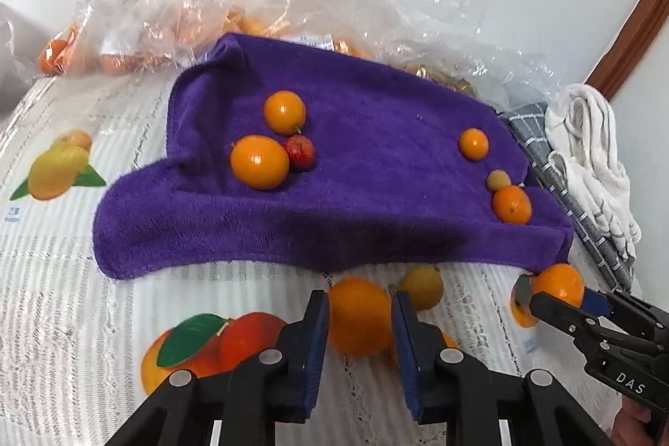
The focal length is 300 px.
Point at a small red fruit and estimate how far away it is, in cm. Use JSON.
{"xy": [300, 151], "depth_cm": 18.7}
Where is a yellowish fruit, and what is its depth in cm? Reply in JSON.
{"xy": [423, 287], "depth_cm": 16.6}
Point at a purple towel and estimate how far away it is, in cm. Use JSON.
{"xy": [345, 177], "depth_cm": 21.2}
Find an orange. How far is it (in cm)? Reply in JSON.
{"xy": [357, 316], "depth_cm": 12.9}
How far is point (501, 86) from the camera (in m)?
0.385
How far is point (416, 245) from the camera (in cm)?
17.9
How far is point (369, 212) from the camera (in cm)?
15.6
